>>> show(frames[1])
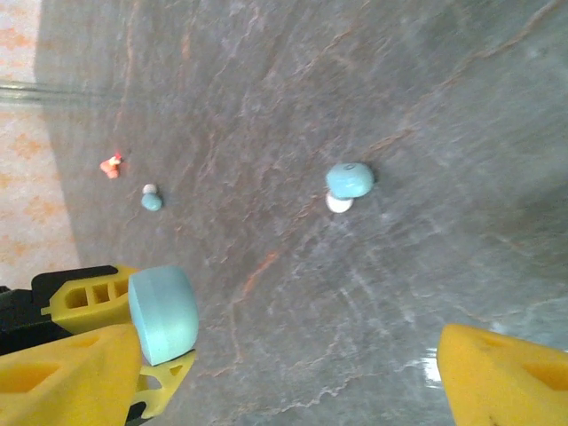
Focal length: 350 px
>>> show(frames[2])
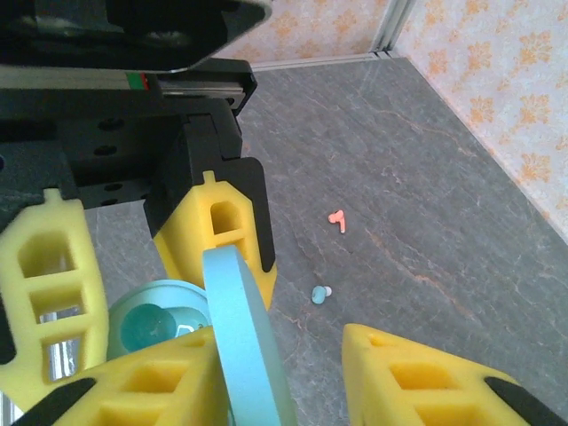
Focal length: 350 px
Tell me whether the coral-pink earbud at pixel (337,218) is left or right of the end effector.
Right.
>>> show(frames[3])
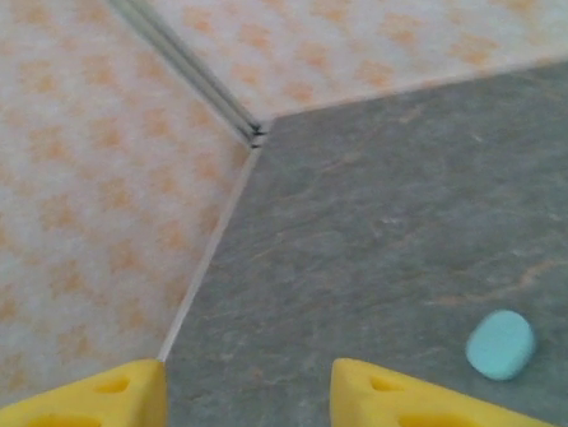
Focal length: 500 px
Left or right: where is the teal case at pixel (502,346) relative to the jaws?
Right.
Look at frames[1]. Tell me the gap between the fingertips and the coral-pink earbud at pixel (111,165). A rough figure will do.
Around 38 centimetres.
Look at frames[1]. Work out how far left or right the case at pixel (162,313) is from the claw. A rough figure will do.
Left 5 centimetres.
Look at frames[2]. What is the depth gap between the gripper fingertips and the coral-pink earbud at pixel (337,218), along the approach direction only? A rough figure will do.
Around 36 centimetres.
